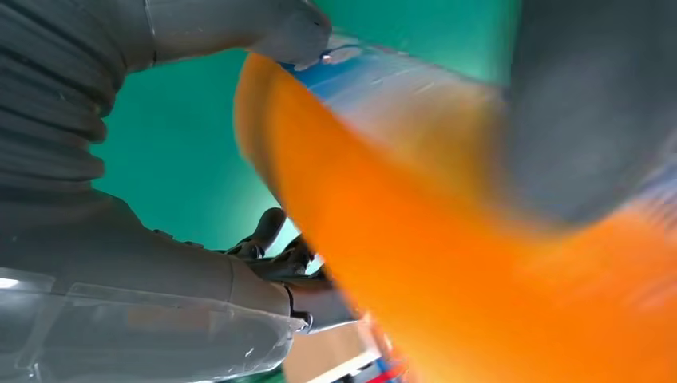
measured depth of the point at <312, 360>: 86.0 cm
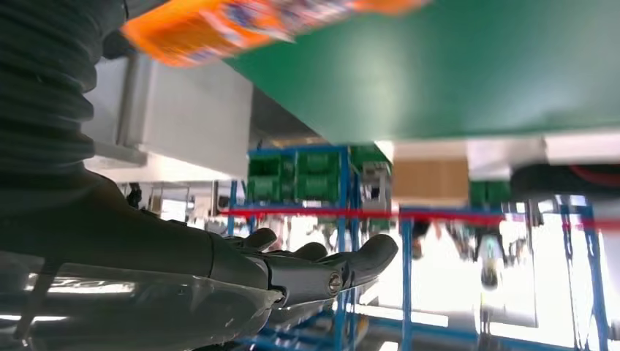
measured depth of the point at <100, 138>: 104.9 cm
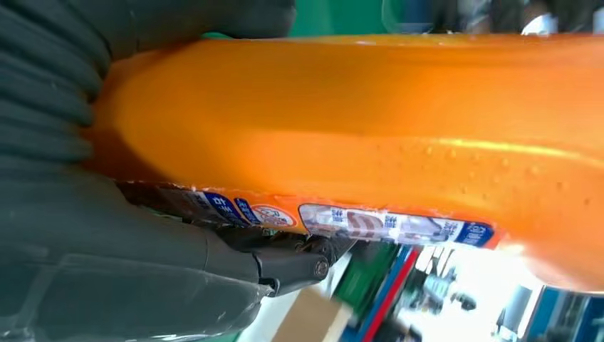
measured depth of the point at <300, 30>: 43.5 cm
